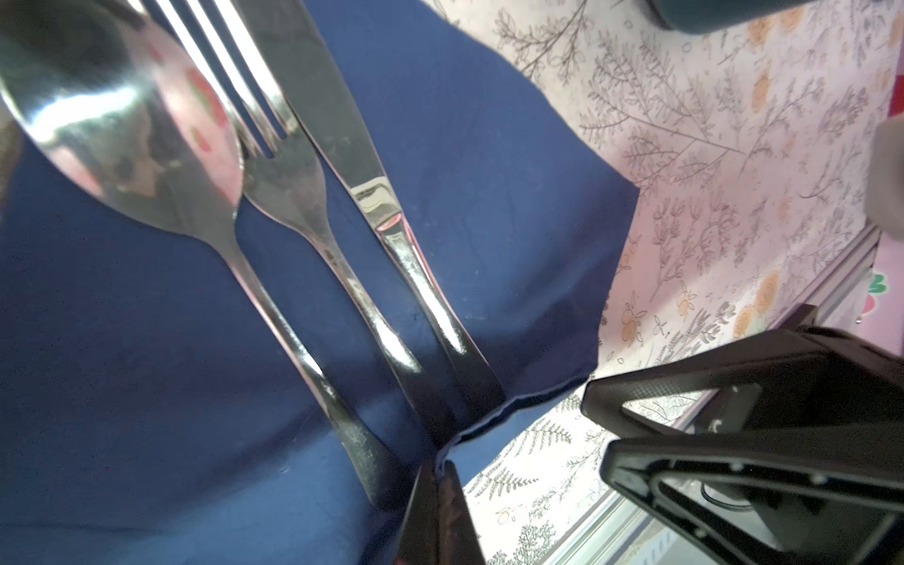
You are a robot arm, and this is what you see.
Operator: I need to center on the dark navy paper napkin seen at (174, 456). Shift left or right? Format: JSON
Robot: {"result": "left"}
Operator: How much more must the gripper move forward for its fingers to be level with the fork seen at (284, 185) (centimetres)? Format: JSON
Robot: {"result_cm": 3.3}
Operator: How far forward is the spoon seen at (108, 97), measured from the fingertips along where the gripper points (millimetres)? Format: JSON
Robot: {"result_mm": 14}
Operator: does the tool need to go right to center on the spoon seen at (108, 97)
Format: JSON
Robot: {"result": false}
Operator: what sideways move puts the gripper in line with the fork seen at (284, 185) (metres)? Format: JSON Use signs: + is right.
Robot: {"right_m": -0.043}
